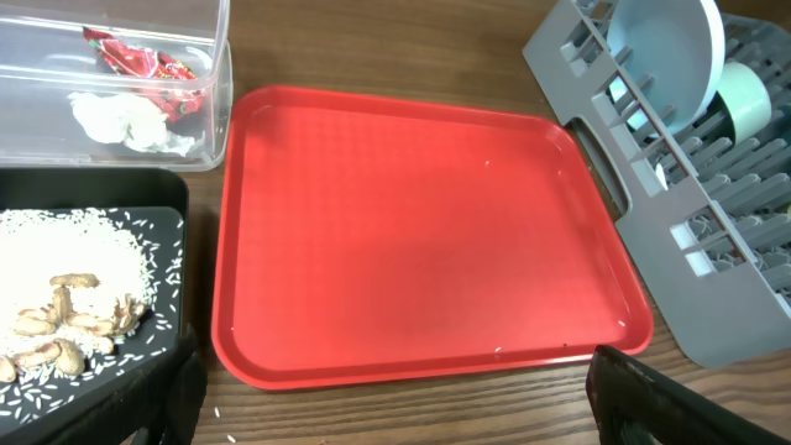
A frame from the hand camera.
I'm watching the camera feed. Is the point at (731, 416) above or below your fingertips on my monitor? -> below
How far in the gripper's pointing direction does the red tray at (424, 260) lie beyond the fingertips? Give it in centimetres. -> 25.1 centimetres
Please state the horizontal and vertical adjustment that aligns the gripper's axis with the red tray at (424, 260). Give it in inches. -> 1.0 inches to the right, 4.9 inches down
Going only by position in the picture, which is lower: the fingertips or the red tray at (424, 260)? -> the fingertips
